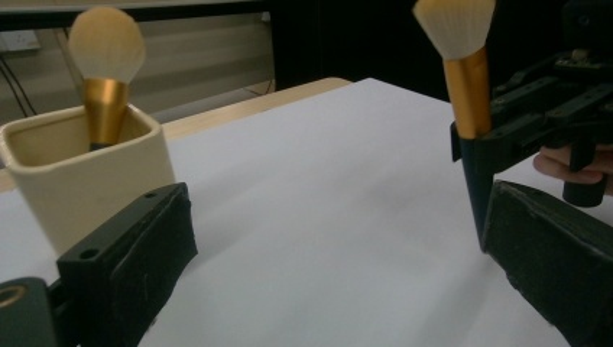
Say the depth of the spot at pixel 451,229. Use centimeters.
29.7 centimeters from the camera.
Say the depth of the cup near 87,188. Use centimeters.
18.2 centimeters from the camera.
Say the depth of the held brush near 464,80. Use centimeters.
15.2 centimeters from the camera.
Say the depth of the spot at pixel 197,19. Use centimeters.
146.7 centimeters from the camera.
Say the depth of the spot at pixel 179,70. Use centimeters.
151.4 centimeters from the camera.
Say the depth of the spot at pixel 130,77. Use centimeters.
22.9 centimeters from the camera.
